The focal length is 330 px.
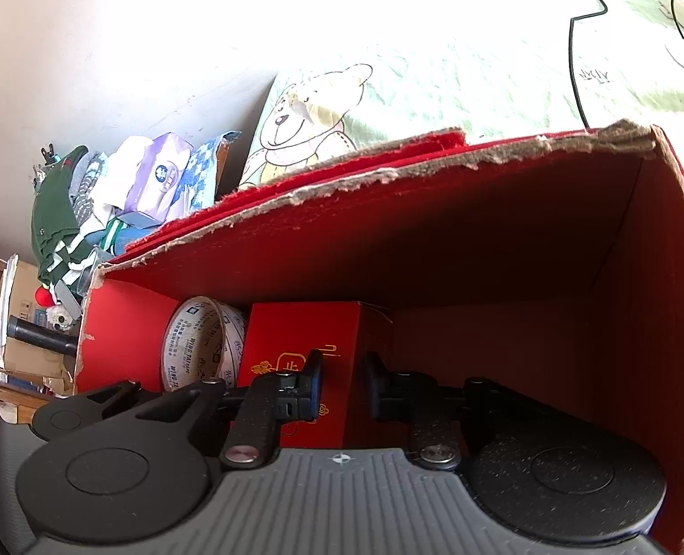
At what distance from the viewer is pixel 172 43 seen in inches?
14.74

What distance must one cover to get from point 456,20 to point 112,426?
0.444 metres

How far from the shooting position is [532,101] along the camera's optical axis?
0.674 feet

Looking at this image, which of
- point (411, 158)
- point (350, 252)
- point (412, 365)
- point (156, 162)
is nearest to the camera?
point (411, 158)

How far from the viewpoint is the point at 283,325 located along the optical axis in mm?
164

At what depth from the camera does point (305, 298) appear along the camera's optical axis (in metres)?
0.170

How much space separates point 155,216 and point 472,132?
0.460 m

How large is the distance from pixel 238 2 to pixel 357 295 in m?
0.445

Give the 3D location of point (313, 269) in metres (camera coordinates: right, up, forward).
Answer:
(-0.013, 0.003, 0.146)

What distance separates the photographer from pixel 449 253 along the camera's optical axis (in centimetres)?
12.0

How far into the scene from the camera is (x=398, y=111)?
0.274 metres

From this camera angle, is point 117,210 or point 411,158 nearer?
point 411,158

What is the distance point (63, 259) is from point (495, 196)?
666 mm

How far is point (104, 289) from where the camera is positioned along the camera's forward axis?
19.3 cm

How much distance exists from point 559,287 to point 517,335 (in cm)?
3.8

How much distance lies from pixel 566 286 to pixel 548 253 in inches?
1.76

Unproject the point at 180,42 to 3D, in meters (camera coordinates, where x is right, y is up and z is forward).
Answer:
(-0.252, 0.366, 0.377)

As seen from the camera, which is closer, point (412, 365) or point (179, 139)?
point (412, 365)

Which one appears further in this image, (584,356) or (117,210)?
(117,210)

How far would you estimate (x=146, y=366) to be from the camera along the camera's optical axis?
217mm

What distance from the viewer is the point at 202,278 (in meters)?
0.179

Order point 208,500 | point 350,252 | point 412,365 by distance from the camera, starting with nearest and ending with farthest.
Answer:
point 208,500 < point 350,252 < point 412,365

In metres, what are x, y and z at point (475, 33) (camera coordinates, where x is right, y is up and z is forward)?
(0.142, 0.261, 0.262)
